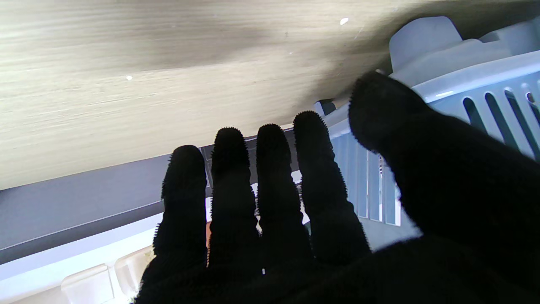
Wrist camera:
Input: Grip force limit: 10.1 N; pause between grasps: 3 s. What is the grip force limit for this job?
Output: The grip force limit is 10.1 N.
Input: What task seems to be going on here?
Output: A black hand seems to be reaching toward or handling things around a plastic basket.
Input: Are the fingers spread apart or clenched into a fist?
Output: The fingers are extended with small gaps between them, not clenched.
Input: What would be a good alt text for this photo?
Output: Close-up of a dark hand in front of a pale wood-grain surface and plastic containers.
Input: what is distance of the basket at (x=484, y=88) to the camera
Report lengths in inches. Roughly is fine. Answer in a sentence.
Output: Relative to the camera, the basket at (x=484, y=88) sits at a depth of 7 inches.
